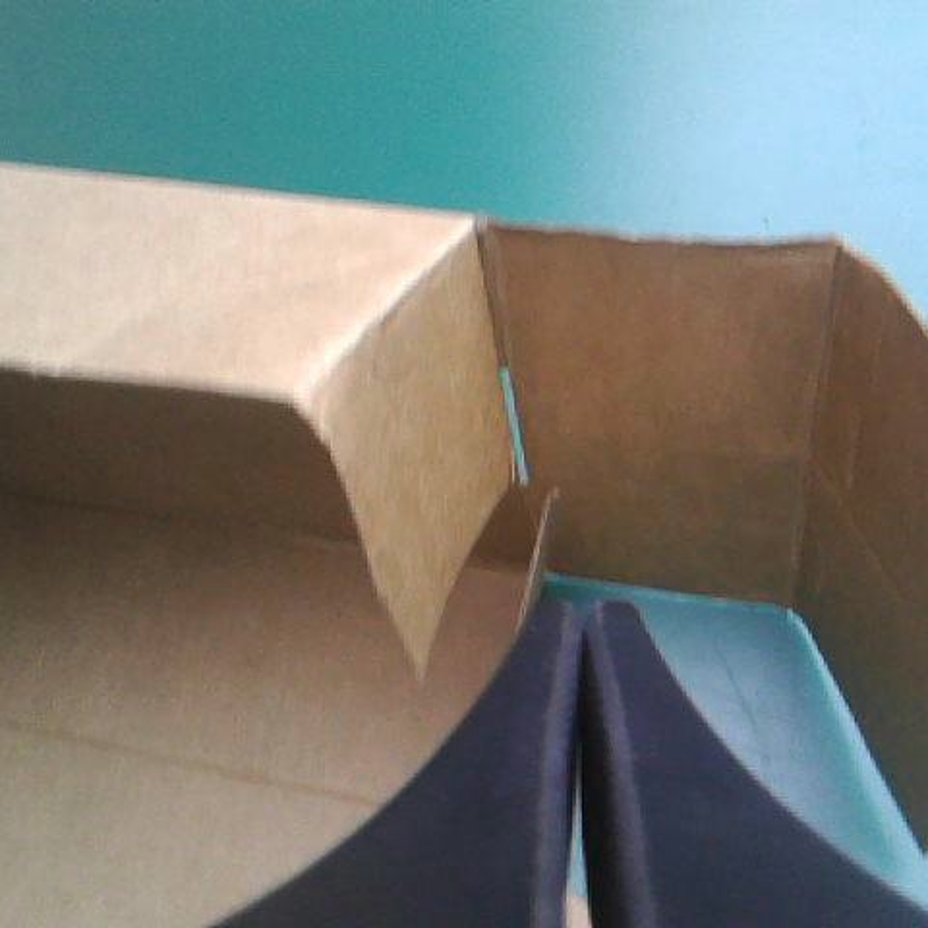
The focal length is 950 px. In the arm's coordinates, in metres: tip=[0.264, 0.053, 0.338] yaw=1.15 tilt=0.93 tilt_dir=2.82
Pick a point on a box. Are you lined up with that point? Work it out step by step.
Box: at (256, 546)
Spot straight below the gripper: (653, 904)
Error right in the image: about -0.173 m
Error up in the image: about 0.143 m
Image right, in the arm's axes = (cos(yaw), sin(yaw)) = (cos(1.15), sin(1.15)) = (0.408, 0.913)
Image up, in the arm's axes = (-sin(yaw), cos(yaw)) = (-0.913, 0.408)
Move = error right * image right + error up * image up = -0.173 * (0.408, 0.913) + 0.143 * (-0.913, 0.408) = (-0.201, -0.100) m
Goal = tip + move = (0.264, 0.053) + (-0.201, -0.100) = (0.063, -0.047) m
Distance to move = sqrt((-0.201)^2 + (-0.100)^2) = 0.225 m
Lined up (within 0.02 m)? 0.225 >= 0.02, so no
